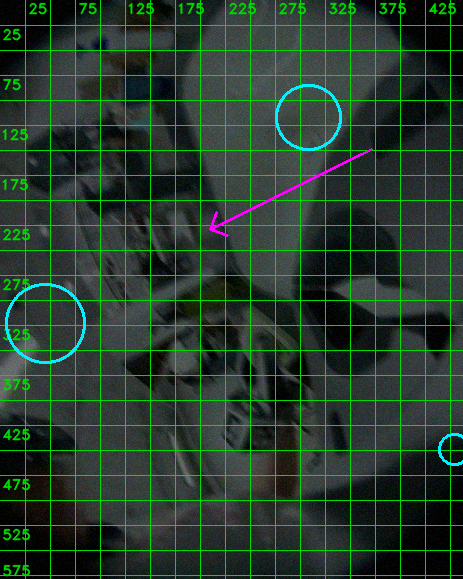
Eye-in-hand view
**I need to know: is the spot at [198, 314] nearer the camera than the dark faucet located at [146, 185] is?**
no

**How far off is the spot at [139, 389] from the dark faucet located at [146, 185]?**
approximately 390 centimetres

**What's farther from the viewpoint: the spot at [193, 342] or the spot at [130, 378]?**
the spot at [193, 342]

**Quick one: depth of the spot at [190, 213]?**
approximately 223 centimetres

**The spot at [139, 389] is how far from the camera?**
approximately 243 centimetres

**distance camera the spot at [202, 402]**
approximately 367 centimetres

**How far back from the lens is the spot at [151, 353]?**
approximately 363 centimetres

